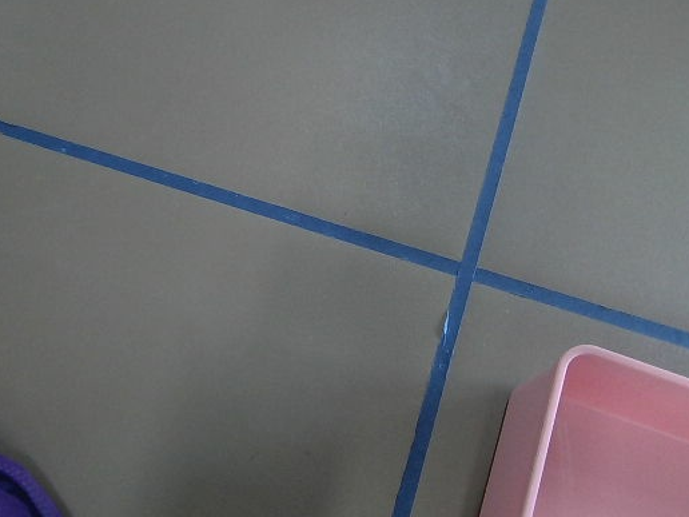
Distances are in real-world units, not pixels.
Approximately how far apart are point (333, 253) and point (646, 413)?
20.6 cm

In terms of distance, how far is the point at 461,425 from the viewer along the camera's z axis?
38.5 centimetres

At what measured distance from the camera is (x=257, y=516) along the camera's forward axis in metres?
0.369

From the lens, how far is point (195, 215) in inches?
16.32

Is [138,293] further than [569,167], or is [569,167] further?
[569,167]

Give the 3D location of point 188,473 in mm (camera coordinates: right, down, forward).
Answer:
(-94, 130, 373)

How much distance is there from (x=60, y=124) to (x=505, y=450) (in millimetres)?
364

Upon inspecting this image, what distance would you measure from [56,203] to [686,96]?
1.476 feet

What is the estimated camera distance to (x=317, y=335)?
0.397 metres

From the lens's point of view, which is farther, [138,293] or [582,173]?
[582,173]

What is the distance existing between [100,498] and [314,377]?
0.147 m

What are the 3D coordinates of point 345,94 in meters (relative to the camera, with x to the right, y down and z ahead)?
(0.000, -0.118, 0.442)

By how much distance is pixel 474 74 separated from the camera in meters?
0.449

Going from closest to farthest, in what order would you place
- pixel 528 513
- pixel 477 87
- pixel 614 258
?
pixel 528 513 → pixel 614 258 → pixel 477 87

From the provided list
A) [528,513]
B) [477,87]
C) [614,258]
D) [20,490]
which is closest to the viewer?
[528,513]

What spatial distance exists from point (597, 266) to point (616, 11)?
20.1cm

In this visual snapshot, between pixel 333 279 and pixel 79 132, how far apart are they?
0.686 ft

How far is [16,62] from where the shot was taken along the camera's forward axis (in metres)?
0.441

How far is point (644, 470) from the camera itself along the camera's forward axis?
37.9cm

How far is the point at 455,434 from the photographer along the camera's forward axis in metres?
0.383

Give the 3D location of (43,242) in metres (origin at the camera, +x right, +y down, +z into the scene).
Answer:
(-0.203, -0.011, 0.406)

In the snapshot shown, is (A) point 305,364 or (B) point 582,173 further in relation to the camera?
(B) point 582,173

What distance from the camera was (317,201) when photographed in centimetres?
42.0
